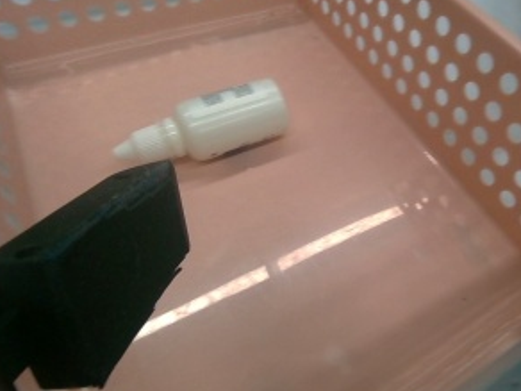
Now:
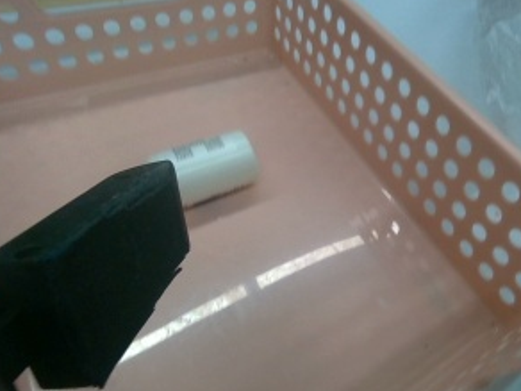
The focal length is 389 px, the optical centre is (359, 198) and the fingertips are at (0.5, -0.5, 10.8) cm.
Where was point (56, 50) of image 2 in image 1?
[58, 6]
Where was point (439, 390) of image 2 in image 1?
[480, 340]
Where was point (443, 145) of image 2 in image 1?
[485, 85]
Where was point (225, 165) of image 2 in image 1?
[254, 116]
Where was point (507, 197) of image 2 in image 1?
out of view
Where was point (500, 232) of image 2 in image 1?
out of view
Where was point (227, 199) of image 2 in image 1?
[257, 149]
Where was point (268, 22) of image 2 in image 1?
out of view
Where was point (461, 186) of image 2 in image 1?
[504, 130]
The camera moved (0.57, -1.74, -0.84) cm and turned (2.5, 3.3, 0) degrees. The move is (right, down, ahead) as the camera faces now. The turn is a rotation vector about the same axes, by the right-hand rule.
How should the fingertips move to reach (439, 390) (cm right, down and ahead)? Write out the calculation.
Match in image 1: (480, 340)
Lens distortion: small
Corrected for the turn = (480, 340) rotated by (-2.5, -3.3, 0) degrees = (458, 357)
Shift in y = 357 - 390 = -33 px
Pixels from centre = 357 - 198 = 159 px
Depth = (focal length * move down - pixels from centre * move ahead) / shift = (389 * (-1.74) - 159 * (-0.84)) / (-33) = (-676.86 - (-133.56)) / (-33) = -543.3 / (-33) = 16.5 cm
Right of the camera = (x - centre x) * depth / focal length = (439 - 359) * 16.5 / 389 = 3.4 cm
Down from the camera = (y - centre y) * depth / focal length = (390 - 198) * 16.5 / 389 = 8.1 cm
Offset = (right, down, depth) - fingertips = (3.4, 8.1, 16.5) - (0.5, -0.5, 10.8) = (2.9, 8.6, 5.7) cm
Between the fingers? no
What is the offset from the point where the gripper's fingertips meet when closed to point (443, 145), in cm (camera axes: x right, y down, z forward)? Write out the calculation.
Match in image 1: (485, 85)
Lens distortion: small
Corrected for the turn = (485, 85) rotated by (-2.5, -3.3, 0) degrees = (459, 105)
Shift in y = 105 - 145 = -40 px
Pixels from centre = 105 - 198 = -93 px
Depth = (focal length * move down - pixels from centre * move ahead) / shift = (389 * (-1.74) - (-93) * (-0.84)) / (-40) = (-676.86 - 78.12) / (-40) = -754.98 / (-40) = 18.9 cm
Right of the camera = (x - centre x) * depth / focal length = (443 - 359) * 18.9 / 389 = 4.1 cm
Down from the camera = (y - centre y) * depth / focal length = (145 - 198) * 18.9 / 389 = -2.6 cm
Offset = (right, down, depth) - fingertips = (4.1, -2.6, 18.9) - (0.5, -0.5, 10.8) = (3.6, -2.1, 8.1) cm
Between the fingers? no
